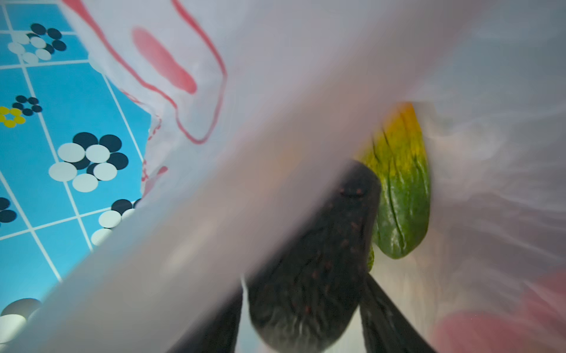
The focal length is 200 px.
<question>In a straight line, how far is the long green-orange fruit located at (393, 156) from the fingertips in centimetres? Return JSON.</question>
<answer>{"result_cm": 9.6}</answer>
